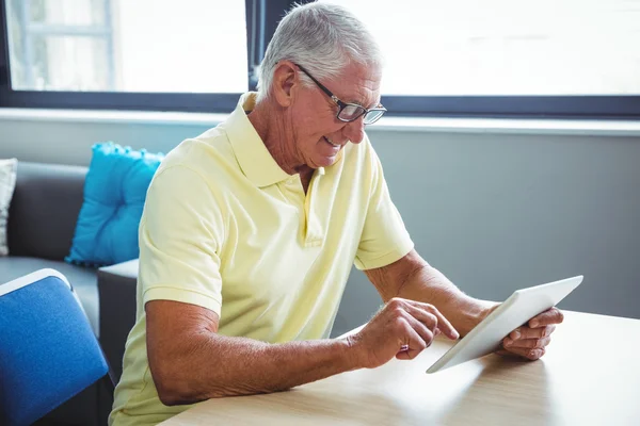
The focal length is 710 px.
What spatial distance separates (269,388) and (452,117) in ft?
5.76

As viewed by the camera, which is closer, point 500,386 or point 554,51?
point 500,386

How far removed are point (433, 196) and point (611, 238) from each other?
0.58 m

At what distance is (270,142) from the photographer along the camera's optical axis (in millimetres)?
1413

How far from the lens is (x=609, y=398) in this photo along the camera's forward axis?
1.09 metres

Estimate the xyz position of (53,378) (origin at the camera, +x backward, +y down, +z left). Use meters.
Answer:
(-1.20, 0.28, 0.45)

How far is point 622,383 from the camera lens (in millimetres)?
1146

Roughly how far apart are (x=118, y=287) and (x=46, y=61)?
201 cm

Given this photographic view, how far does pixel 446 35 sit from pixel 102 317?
1.55 metres

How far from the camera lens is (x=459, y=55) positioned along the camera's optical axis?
2590mm

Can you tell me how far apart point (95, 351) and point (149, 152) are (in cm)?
200

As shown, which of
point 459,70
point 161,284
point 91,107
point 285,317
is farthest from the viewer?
point 91,107

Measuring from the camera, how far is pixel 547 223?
2264 mm

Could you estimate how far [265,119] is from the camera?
1416 millimetres

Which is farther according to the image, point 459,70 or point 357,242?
point 459,70

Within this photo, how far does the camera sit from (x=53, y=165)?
320cm

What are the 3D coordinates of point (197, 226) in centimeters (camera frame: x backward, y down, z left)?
(-120, 2, 21)

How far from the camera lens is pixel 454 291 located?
1477 millimetres

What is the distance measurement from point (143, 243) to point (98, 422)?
0.54 metres

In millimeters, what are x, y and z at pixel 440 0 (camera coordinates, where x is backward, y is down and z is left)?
(-2604, -776, -437)

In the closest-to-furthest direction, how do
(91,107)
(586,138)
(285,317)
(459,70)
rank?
(285,317) → (586,138) → (459,70) → (91,107)

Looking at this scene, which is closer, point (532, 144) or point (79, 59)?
point (532, 144)

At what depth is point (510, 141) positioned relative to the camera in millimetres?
2307
